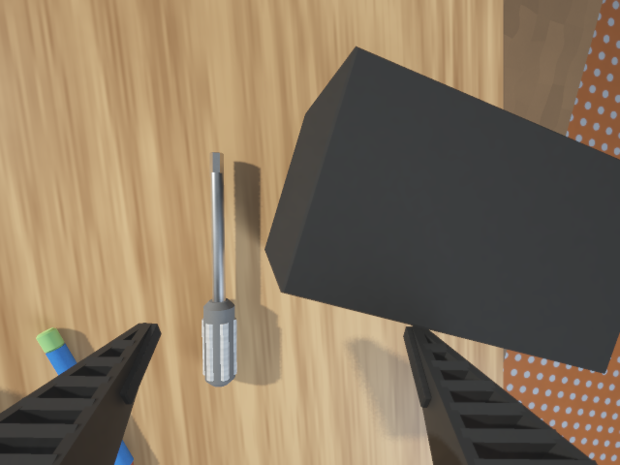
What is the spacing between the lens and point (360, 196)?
4.17 inches

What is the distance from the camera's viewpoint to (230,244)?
18.7 cm

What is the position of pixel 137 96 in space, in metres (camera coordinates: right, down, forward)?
(-0.086, -0.068, 0.171)

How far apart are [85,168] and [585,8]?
0.997 feet

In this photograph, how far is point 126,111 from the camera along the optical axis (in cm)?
17.0

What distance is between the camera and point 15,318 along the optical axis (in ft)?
0.560

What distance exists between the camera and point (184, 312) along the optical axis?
0.186m

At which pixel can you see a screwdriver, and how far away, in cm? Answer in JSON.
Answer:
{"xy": [218, 307], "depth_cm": 17.4}

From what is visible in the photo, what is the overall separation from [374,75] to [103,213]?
0.147m

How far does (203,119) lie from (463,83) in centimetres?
15.0

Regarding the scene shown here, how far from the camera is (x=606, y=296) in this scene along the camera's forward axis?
12.8 centimetres

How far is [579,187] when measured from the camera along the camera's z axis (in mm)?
121

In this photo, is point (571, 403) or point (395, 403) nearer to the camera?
point (395, 403)

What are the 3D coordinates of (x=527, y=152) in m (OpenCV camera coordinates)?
(0.073, -0.027, 0.115)

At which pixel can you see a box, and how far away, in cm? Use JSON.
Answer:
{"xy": [450, 217], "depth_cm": 11.2}

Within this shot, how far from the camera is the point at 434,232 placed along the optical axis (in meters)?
0.112

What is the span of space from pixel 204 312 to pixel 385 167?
0.120 metres

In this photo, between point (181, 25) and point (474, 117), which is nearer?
point (474, 117)
